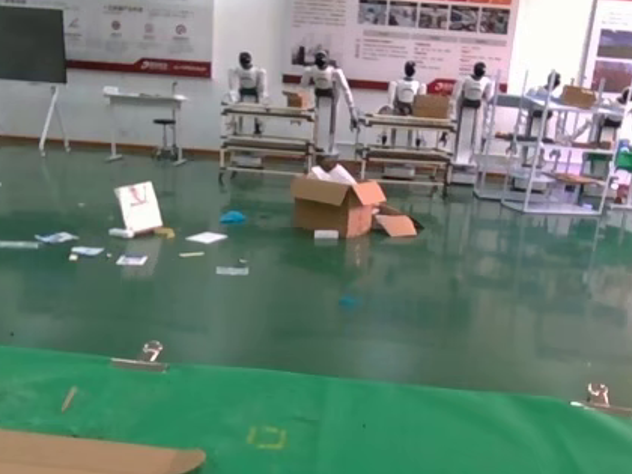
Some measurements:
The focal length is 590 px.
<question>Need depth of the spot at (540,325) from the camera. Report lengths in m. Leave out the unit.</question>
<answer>3.28</answer>
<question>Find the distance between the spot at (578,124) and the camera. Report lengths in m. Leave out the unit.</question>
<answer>6.40</answer>
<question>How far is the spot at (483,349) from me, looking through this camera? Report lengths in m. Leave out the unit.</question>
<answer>2.92</answer>
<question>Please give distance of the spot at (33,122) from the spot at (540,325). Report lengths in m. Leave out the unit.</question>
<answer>6.23</answer>
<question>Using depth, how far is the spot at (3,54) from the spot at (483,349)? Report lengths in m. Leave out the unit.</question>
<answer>6.44</answer>
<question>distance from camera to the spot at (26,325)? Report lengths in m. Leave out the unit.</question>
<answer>2.73</answer>
